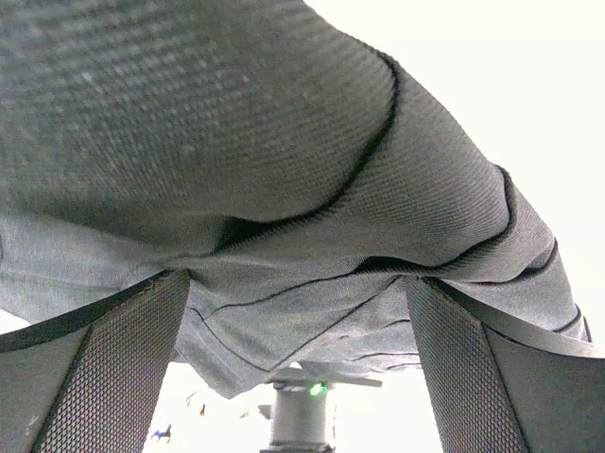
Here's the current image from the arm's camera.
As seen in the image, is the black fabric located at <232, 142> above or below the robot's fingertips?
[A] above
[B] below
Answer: [A]
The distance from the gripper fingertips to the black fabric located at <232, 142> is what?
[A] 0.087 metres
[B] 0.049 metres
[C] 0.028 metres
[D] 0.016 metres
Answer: [A]
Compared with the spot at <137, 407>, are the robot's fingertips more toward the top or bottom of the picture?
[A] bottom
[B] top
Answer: [B]
